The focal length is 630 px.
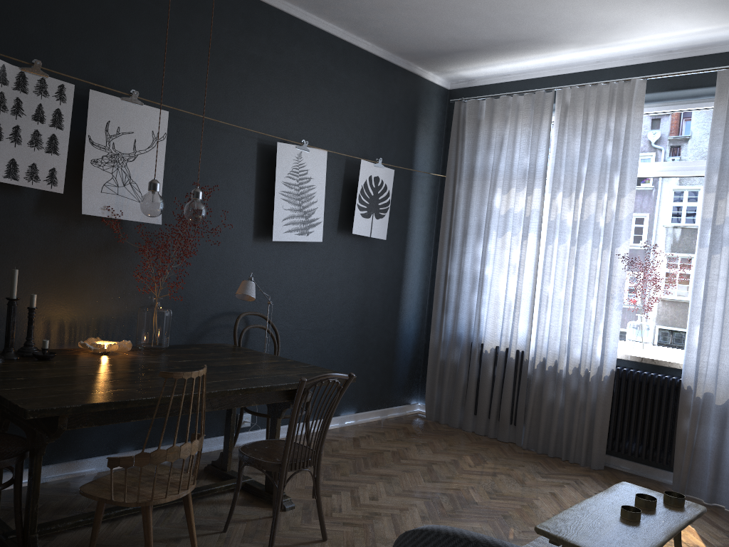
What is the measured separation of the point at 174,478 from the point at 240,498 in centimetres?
91

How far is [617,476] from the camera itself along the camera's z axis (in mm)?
4384

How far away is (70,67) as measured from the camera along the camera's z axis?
10.7ft

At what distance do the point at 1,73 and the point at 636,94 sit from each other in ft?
12.8

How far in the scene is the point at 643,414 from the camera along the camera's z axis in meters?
4.38

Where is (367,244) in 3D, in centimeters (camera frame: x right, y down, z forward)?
(3, -31, 510)

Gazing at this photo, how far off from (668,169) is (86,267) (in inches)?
157

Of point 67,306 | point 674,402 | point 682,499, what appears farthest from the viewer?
point 674,402

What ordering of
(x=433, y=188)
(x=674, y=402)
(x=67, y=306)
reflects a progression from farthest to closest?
(x=433, y=188) > (x=674, y=402) > (x=67, y=306)

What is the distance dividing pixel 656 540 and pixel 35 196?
3109 mm

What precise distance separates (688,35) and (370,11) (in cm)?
210

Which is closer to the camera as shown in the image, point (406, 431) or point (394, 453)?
point (394, 453)

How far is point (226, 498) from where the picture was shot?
3346mm

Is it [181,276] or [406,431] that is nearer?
[181,276]

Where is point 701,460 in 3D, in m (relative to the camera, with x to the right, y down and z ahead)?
(2.17, 1.14, 4.07)

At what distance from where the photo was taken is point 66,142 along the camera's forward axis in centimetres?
319

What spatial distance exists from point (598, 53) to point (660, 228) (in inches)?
53.7

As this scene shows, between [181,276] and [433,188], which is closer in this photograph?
[181,276]

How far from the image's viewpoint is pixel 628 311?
479 cm

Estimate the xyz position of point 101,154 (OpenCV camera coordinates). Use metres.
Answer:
(-1.39, -0.68, 3.33)

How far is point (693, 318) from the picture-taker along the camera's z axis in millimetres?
4125

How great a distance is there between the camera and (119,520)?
9.71 feet

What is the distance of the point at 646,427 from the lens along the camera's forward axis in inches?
170
